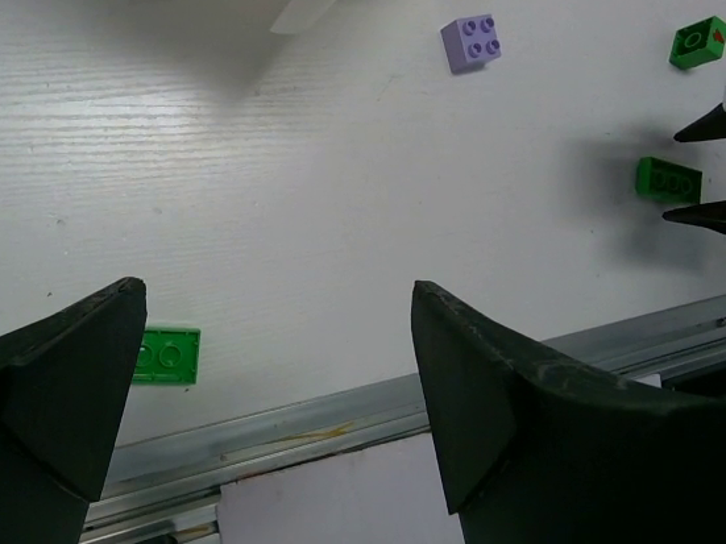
Input: Taking the green lego at [666, 182] as the starting point, is the purple brick at [469, 37] up or down in the frame?
Output: up
Input: To put the green brick at [167, 358] where the green lego at [666, 182] is, should it go right or left in the photo?
Output: right
Input: Is the green brick at [167, 358] located up or down from the purple brick at [469, 37], as seen in the picture?
Output: down
Input: Toward the purple brick at [469, 37]: must the green brick at [167, 358] shift left or right in the frame?
Output: right
Input: Is the width of the purple brick at [469, 37] greater than 8 centimetres? (yes/no)
Output: no
